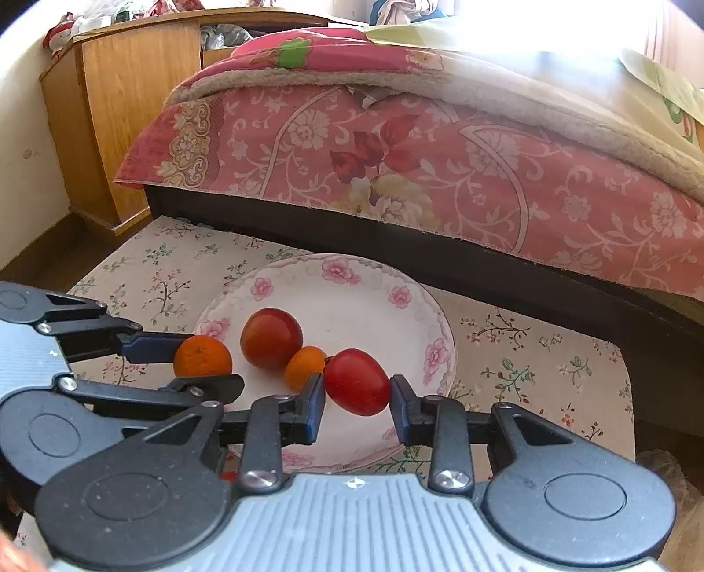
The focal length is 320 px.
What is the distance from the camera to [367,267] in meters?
0.27

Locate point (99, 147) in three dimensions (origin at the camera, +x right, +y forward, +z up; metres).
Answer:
(-0.578, 0.508, 0.359)

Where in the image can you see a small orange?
[305,367]

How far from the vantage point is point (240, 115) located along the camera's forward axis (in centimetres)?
29.2

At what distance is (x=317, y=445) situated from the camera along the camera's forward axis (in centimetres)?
18.1

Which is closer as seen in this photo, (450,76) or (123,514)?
(123,514)

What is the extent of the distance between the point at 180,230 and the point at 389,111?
0.941ft

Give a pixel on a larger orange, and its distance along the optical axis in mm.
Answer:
(203, 355), 165 mm

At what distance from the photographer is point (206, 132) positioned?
0.31m

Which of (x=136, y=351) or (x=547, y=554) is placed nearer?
(x=547, y=554)

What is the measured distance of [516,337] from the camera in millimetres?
250

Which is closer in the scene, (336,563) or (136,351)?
(336,563)

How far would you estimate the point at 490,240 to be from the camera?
0.25 metres

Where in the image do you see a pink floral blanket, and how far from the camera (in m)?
[440, 167], 0.240 m

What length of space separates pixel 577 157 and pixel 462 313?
0.536 feet

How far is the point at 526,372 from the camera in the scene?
0.22m

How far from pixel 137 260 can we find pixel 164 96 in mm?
590

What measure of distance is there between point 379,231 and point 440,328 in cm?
11.2

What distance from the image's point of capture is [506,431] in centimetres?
7.3

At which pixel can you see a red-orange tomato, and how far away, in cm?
[272, 337], 20.5 cm

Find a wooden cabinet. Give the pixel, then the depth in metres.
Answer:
[123, 110], 0.518 metres

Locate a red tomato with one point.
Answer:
(357, 382)

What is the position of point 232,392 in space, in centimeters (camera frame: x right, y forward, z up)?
(-6.6, 16.5, -4.7)
